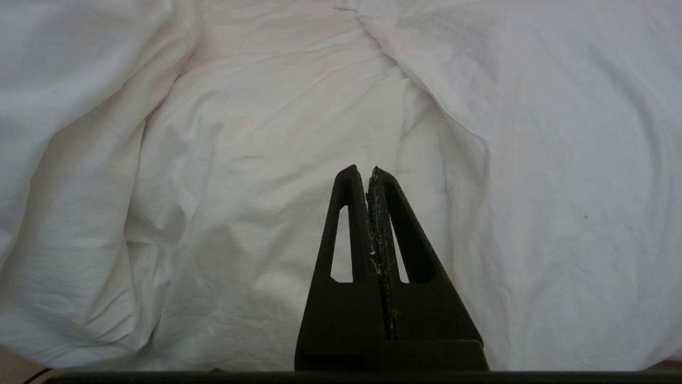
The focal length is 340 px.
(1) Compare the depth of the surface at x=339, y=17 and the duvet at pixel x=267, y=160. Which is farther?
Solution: the surface at x=339, y=17
